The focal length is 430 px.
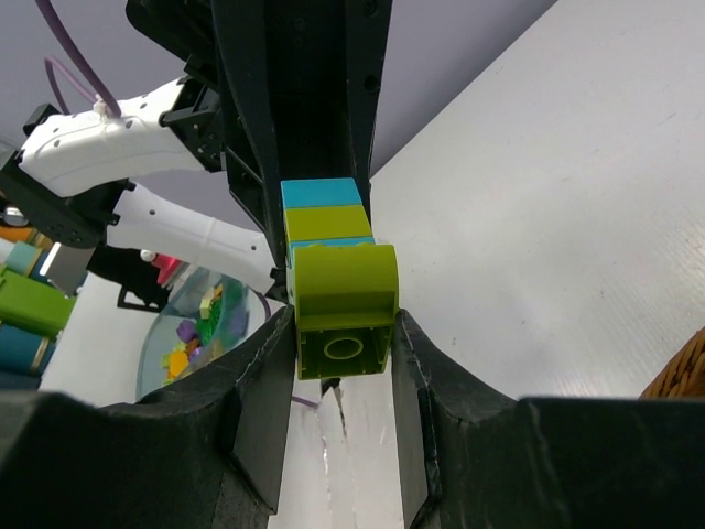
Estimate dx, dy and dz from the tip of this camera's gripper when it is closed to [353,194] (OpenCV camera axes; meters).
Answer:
(0.002, -0.047, 0.033)

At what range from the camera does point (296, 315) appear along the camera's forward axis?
0.130m

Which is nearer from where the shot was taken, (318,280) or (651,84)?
(318,280)

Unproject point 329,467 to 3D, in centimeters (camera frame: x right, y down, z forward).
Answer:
(-4.0, 26.1, 54.8)

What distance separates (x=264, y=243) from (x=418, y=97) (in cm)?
37.9

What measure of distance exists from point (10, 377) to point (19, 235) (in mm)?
866

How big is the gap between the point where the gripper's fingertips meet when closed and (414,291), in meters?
0.426

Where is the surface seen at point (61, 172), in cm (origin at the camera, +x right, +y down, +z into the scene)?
(-27.7, -8.3, 39.6)

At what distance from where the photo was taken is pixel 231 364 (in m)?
0.092

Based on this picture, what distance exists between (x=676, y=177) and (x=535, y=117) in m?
0.204

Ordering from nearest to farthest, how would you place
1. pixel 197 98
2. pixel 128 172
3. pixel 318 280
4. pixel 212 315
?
pixel 318 280 < pixel 197 98 < pixel 128 172 < pixel 212 315

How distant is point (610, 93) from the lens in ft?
1.535

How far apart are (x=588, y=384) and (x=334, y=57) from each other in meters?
0.321

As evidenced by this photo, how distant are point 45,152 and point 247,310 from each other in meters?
0.557

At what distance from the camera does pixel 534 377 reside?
1.299ft

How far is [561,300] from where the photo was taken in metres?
0.408

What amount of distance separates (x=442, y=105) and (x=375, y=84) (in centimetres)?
57.8

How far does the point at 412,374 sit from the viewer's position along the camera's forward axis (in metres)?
0.089

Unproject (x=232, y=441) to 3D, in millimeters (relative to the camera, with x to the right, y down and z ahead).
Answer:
(-21, 30, 72)

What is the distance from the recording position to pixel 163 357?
1.024 m

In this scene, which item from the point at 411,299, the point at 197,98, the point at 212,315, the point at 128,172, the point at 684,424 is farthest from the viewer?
the point at 212,315

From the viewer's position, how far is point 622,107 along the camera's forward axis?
17.63 inches

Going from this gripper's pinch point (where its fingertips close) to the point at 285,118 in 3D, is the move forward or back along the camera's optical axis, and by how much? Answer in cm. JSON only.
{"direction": "forward", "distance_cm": 7.3}

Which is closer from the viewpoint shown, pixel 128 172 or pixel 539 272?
pixel 128 172

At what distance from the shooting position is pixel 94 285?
7.380 ft

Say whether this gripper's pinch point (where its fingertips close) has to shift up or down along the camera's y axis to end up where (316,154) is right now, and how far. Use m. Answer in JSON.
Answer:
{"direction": "up", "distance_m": 0.077}

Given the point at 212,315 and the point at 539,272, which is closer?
the point at 539,272
